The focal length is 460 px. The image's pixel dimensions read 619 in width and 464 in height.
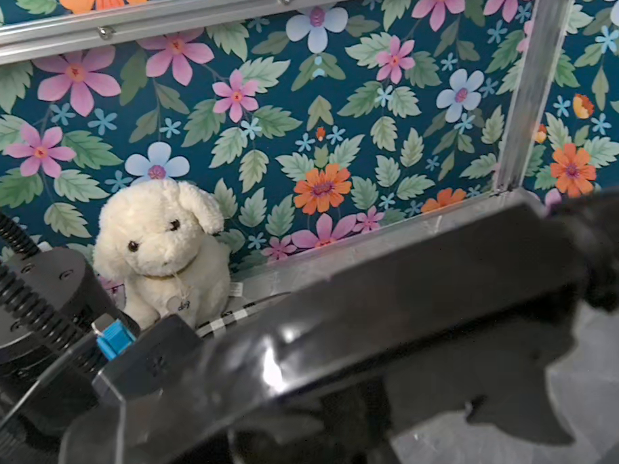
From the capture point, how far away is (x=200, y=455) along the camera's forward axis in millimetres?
62

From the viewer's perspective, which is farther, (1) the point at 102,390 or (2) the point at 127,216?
(2) the point at 127,216

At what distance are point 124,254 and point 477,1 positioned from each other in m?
0.59

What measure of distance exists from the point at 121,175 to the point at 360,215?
41.2cm

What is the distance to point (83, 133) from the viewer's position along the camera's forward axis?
21.67 inches

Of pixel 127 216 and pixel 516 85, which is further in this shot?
pixel 516 85

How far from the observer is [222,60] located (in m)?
0.57

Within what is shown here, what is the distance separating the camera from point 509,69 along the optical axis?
0.76 m

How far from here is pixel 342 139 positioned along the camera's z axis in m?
0.71

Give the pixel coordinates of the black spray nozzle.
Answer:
[383,316]

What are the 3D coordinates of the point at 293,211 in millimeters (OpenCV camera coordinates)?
(-28, -34, 759)

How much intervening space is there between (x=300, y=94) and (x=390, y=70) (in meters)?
0.14

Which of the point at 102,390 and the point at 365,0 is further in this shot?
the point at 365,0

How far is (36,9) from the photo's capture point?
0.45 meters

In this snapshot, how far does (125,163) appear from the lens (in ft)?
1.95

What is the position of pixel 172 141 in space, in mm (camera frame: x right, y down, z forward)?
(-187, -117, 605)

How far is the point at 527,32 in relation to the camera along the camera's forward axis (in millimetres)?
733

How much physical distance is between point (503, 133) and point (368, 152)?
0.894 feet
